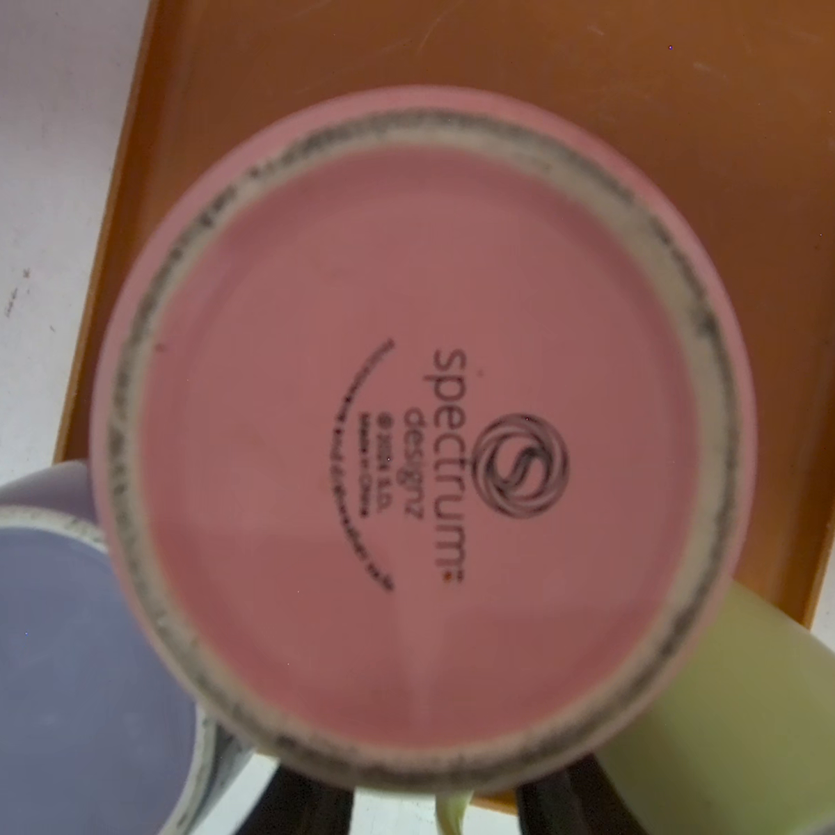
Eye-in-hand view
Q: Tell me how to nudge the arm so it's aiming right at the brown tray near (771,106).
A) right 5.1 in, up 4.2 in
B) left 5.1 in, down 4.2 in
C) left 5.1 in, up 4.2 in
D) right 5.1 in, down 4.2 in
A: A
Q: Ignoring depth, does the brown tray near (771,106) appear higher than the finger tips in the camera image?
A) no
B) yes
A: B
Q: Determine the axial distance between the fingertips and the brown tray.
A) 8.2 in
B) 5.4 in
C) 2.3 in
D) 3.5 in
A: B
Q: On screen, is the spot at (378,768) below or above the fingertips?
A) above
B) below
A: B
